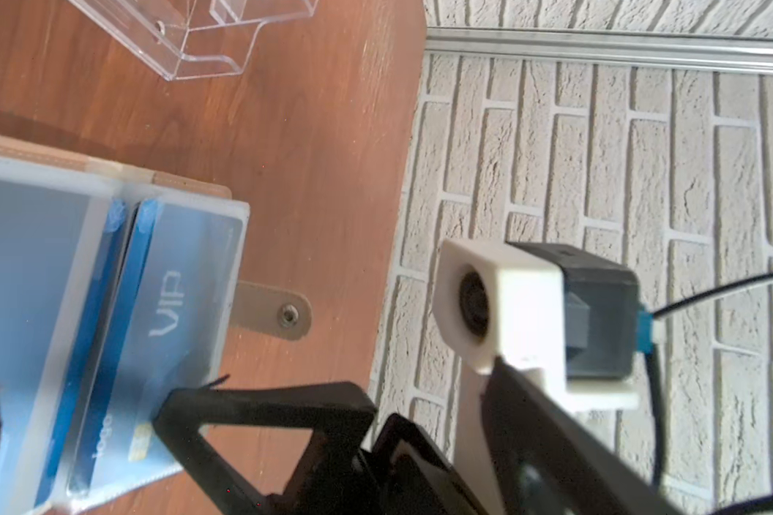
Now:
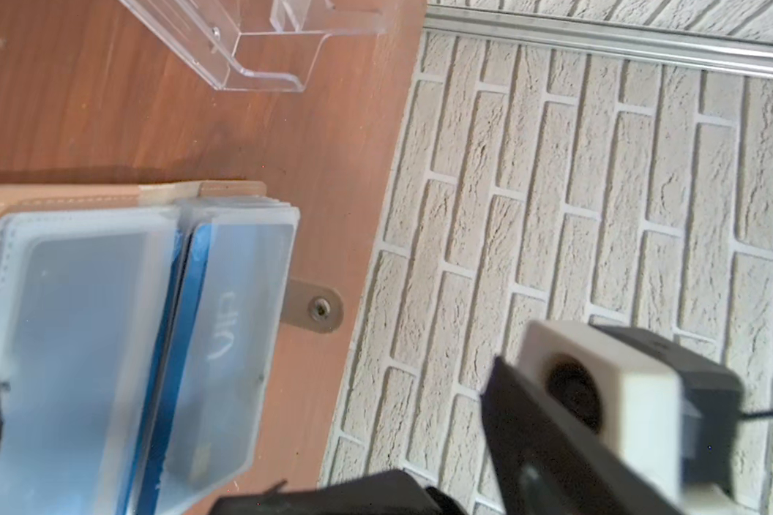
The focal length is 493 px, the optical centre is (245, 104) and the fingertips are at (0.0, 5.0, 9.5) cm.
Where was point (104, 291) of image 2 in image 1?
[45, 241]
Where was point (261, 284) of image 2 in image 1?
[209, 271]
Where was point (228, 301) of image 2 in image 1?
[172, 280]
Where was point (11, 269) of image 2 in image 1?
out of view
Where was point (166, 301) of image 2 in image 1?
[106, 266]
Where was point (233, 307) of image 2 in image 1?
[178, 288]
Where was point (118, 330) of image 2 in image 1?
[57, 282]
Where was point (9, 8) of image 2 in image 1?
out of view
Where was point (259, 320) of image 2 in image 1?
[207, 307]
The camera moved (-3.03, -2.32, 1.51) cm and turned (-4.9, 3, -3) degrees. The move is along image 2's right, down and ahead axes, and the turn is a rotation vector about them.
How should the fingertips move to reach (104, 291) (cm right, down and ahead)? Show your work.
Match in image 1: (45, 241)
Lens distortion: small
Corrected for the turn = (45, 241) rotated by (4.9, -3, 3) degrees = (13, 188)
Shift in y = 188 − 291 = -103 px
Pixels from centre = 188 − 104 = 84 px
Depth = (focal length × move down − pixels from centre × move ahead) ÷ shift = (493 × (-2.32) − 84 × 1.51) ÷ (-103) = (-1143.76 − 126.84) ÷ (-103) = -1270.6 ÷ (-103) = 12.3 cm
Right of the camera ≈ -3.5 cm
Down from the camera ≈ 4.4 cm
Offset = (right, down, depth) − fingertips = (-3.5, 4.4, 12.3) − (0.0, 5.0, 9.5) = (-3.5, -0.6, 2.8) cm
Between the fingers? no
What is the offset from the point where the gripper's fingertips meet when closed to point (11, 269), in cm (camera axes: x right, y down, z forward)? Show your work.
Match in image 1: out of view, so can't triangulate
Estimated depth ≈ 9.8 cm
Right of the camera ≈ -4.6 cm
Down from the camera ≈ 3.1 cm
Offset = (right, down, depth) − fingertips = (-4.6, 3.1, 9.8) − (0.0, 5.0, 9.5) = (-4.6, -1.9, 0.3) cm
Between the fingers? maybe
